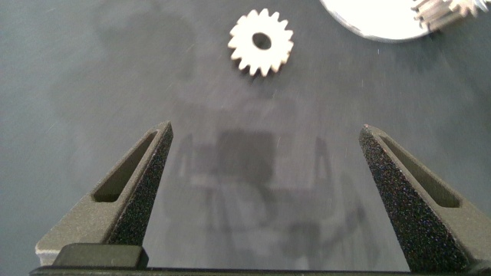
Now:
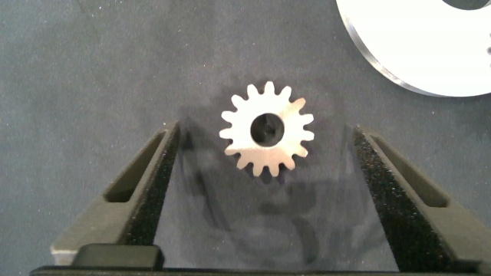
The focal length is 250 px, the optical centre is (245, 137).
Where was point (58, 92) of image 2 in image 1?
[116, 24]
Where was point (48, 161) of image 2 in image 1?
[104, 71]
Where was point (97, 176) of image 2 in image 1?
[137, 84]
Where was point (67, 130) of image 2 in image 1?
[119, 50]
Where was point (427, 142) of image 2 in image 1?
[375, 73]
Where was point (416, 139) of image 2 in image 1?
[367, 70]
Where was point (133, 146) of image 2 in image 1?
[165, 64]
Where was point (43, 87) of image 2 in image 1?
[106, 20]
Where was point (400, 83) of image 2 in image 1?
[353, 30]
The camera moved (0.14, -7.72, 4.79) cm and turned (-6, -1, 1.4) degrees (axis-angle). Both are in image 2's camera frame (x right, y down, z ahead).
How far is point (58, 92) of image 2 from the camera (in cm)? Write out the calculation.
Match in image 1: (116, 24)
Lens distortion: small
With the camera's turn undone = (116, 24) rotated by (6, 1, -1.4) degrees = (111, -5)
Disparity in y = -5 - 92 = -97 px
Pixels from centre = -5 - 137 = -142 px
Depth = (focal length · move down - pixels from centre · move ahead) / disparity = (250 · (-7.72) - (-142) · 4.79) / (-97) = (-1930 - (-680.18)) / (-97) = -1249.82 / (-97) = 12.9 cm
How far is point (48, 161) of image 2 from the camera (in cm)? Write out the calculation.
Match in image 1: (104, 71)
Lens distortion: small
With the camera's turn undone = (104, 71) rotated by (6, 1, -1.4) degrees = (103, 46)
Disparity in y = 46 - 161 = -115 px
Pixels from centre = 46 - 137 = -91 px
Depth = (focal length · move down - pixels from centre · move ahead) / disparity = (250 · (-7.72) - (-91) · 4.79) / (-115) = (-1930 - (-435.89)) / (-115) = -1494.11 / (-115) = 13.0 cm
